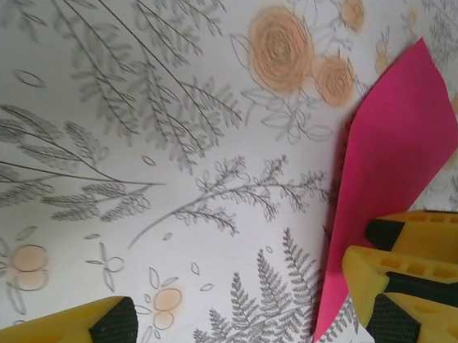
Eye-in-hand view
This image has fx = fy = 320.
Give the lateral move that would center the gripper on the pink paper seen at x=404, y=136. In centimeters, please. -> 10.5 cm right
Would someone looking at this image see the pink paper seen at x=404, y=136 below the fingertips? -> No
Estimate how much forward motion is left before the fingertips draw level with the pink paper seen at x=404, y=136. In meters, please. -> Approx. 0.143 m
